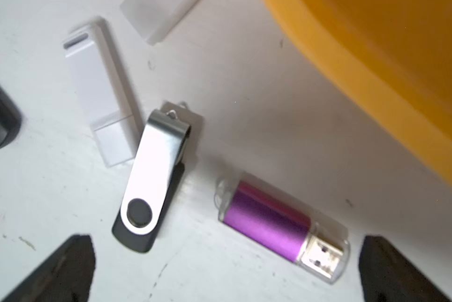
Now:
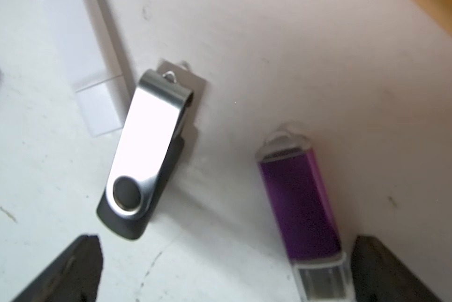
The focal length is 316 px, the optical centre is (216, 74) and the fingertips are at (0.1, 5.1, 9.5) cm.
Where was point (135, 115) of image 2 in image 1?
[144, 147]
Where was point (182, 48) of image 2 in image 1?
[180, 91]
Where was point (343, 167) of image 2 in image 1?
[310, 179]
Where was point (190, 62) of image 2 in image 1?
[187, 101]
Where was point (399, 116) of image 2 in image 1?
[347, 136]
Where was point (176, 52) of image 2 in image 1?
[176, 95]
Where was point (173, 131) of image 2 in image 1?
[175, 159]
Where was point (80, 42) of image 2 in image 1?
[98, 90]
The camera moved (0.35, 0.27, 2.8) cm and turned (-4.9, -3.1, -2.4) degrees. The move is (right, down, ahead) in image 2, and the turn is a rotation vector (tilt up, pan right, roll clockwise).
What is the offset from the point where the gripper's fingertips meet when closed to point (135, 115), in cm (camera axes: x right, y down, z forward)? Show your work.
In image 1: (144, 147)
Lens distortion: small
Without the rotation = (144, 147) rotated by (4.9, 3.1, 2.4) degrees = (160, 116)
Disparity in x = 160 - 135 = 25 px
Pixels from centre = 160 - 216 = -56 px
Depth = (focal length * move right - pixels from centre * move ahead) / disparity = (316 * 0.35 - (-56) * 2.8) / 25 = (110.6 - (-156.8)) / 25 = 267.4 / 25 = 10.7 cm
Right of the camera = (x - centre x) * depth / focal length = (135 - 216) * 10.7 / 316 = -2.7 cm
Down from the camera = (y - centre y) * depth / focal length = (115 - 74) * 10.7 / 316 = 1.4 cm
Offset = (right, down, depth) - fingertips = (-2.7, 1.4, 10.7) - (0.1, 5.1, 9.5) = (-2.8, -3.7, 1.2) cm
Between the fingers? no
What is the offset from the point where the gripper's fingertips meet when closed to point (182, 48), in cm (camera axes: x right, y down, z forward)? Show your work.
In image 1: (180, 91)
Lens distortion: small
Without the rotation = (180, 91) rotated by (4.9, 3.1, 2.4) degrees = (197, 63)
Disparity in x = 197 - 182 = 15 px
Pixels from centre = 197 - 216 = -19 px
Depth = (focal length * move right - pixels from centre * move ahead) / disparity = (316 * 0.35 - (-19) * 2.8) / 15 = (110.6 - (-53.2)) / 15 = 163.8 / 15 = 10.9 cm
Right of the camera = (x - centre x) * depth / focal length = (182 - 216) * 10.9 / 316 = -1.2 cm
Down from the camera = (y - centre y) * depth / focal length = (48 - 74) * 10.9 / 316 = -0.9 cm
Offset = (right, down, depth) - fingertips = (-1.2, -0.9, 10.9) - (0.1, 5.1, 9.5) = (-1.3, -6.0, 1.4) cm
Between the fingers? no
